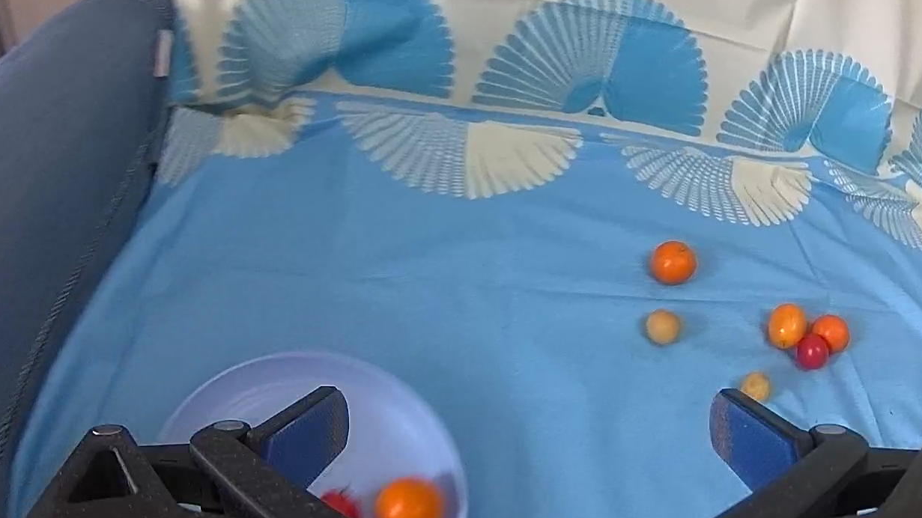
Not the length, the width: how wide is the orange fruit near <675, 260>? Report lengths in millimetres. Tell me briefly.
The width across the orange fruit near <675, 260> works out to 39 mm.
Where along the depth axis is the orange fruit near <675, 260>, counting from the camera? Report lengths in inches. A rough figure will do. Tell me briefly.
The camera sees the orange fruit near <675, 260> at a depth of 18 in.
